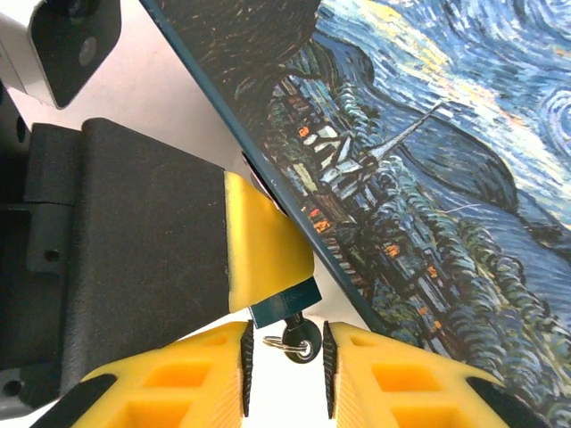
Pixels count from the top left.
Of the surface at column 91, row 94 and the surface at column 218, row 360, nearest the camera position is the surface at column 218, row 360.
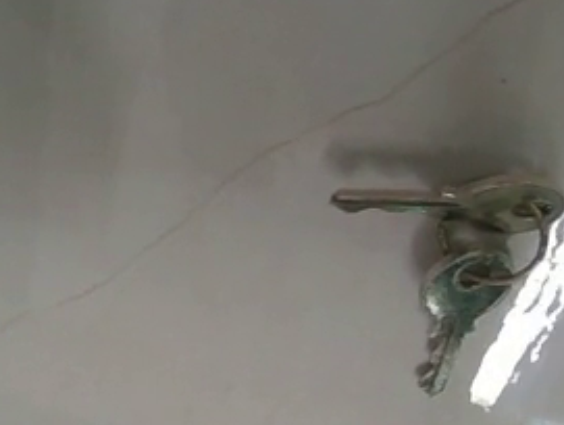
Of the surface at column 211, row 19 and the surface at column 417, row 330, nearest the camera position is the surface at column 211, row 19.
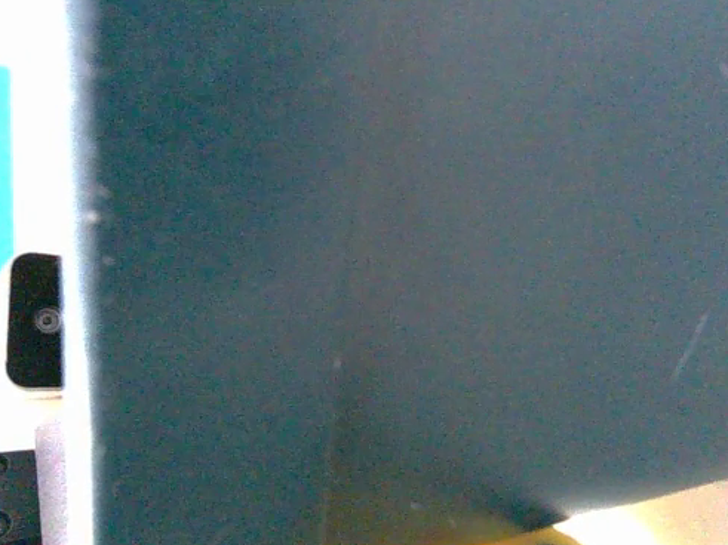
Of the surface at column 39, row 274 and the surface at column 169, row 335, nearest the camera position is the surface at column 169, row 335.
